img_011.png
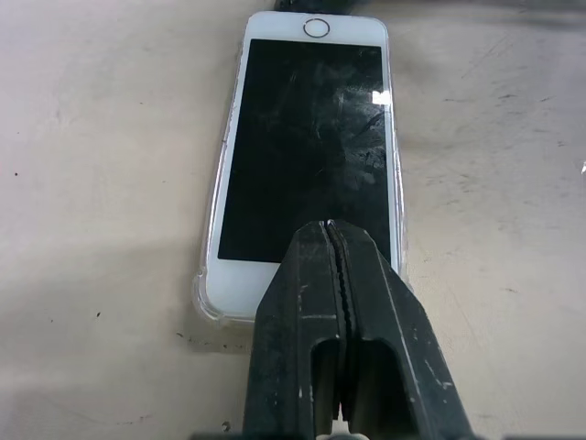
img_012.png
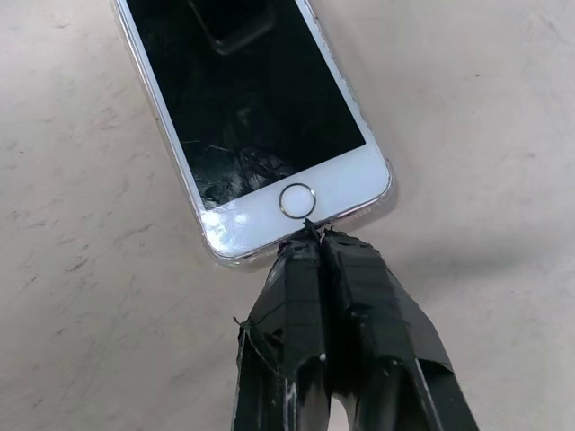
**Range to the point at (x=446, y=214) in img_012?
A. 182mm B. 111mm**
B. 111mm

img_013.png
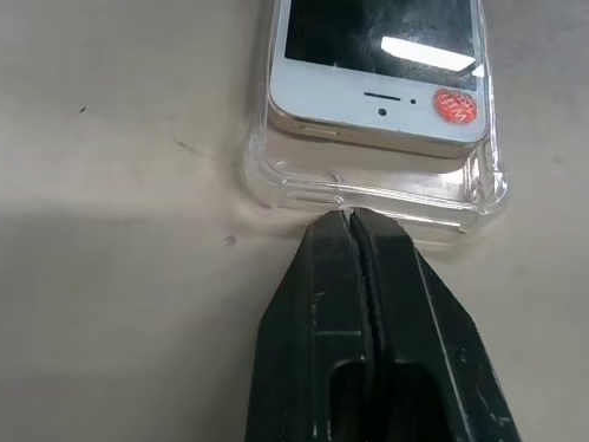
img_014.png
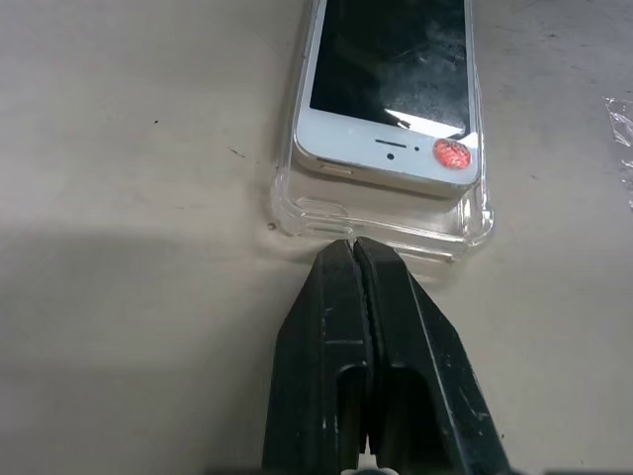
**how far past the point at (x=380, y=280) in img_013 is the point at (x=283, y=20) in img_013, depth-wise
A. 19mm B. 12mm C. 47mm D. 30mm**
C. 47mm

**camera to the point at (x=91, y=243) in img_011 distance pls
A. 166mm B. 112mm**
B. 112mm

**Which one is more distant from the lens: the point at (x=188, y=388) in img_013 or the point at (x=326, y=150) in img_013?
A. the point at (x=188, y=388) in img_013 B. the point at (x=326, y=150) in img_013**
B. the point at (x=326, y=150) in img_013

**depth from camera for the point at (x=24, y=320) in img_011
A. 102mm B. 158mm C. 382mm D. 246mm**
A. 102mm

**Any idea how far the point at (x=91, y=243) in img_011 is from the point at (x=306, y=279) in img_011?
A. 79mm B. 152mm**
A. 79mm

